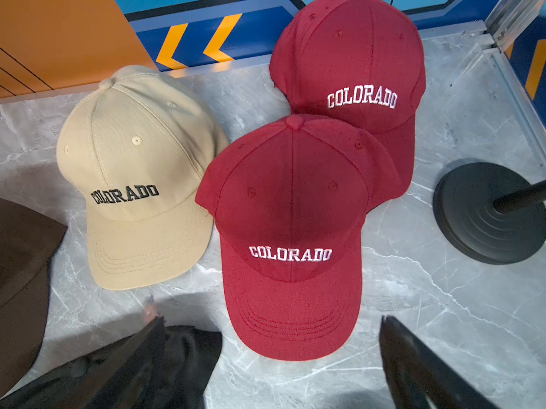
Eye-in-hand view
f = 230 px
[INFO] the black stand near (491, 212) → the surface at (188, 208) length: 36.1 cm.
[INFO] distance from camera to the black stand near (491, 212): 25.9 cm.
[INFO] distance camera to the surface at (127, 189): 25.8 cm.
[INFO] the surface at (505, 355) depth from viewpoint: 23.9 cm.
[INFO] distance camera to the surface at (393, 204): 29.1 cm.
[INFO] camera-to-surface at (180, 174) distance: 28.6 cm.
